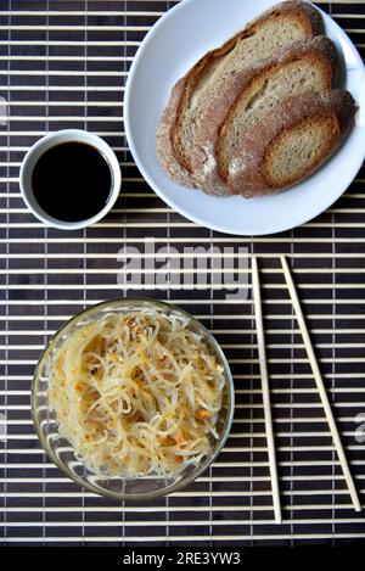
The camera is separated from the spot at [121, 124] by 0.858 m.
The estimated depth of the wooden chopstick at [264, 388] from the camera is 0.855 m.
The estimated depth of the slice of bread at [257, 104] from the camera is 0.818 m.
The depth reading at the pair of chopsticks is 0.861 m.
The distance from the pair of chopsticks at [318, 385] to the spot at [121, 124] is 0.275 m.
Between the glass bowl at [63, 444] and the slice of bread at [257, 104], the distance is 0.312 m.
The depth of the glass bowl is 0.806 m.
